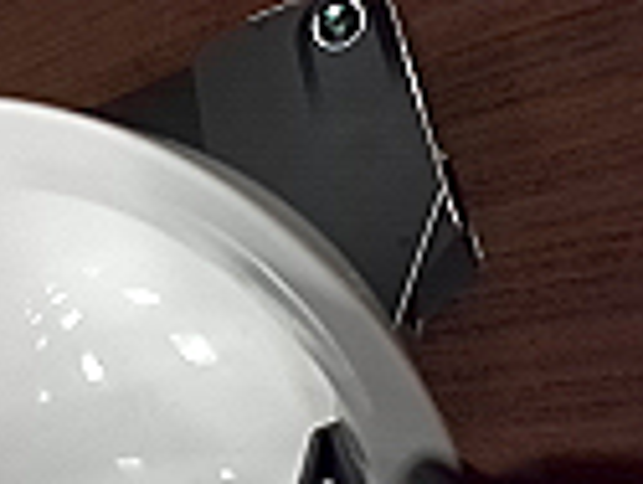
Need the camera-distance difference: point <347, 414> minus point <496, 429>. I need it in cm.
-51.7 cm
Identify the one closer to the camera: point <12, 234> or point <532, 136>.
point <12, 234>
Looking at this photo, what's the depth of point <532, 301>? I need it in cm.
54.7 cm
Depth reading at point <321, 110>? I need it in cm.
46.7 cm
